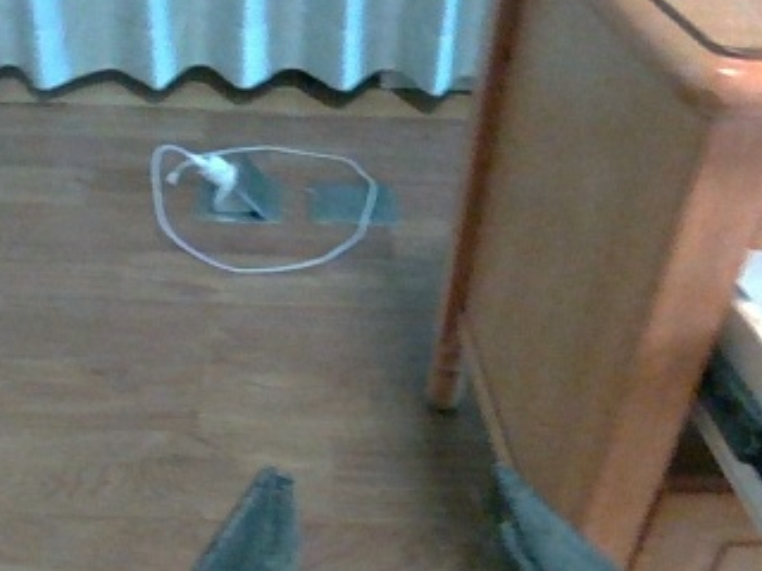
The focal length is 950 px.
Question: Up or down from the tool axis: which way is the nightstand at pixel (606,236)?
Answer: Down

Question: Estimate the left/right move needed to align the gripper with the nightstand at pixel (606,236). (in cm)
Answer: 16.2 cm to the right

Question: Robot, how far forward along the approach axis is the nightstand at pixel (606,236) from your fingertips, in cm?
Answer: Approximately 37.7 cm

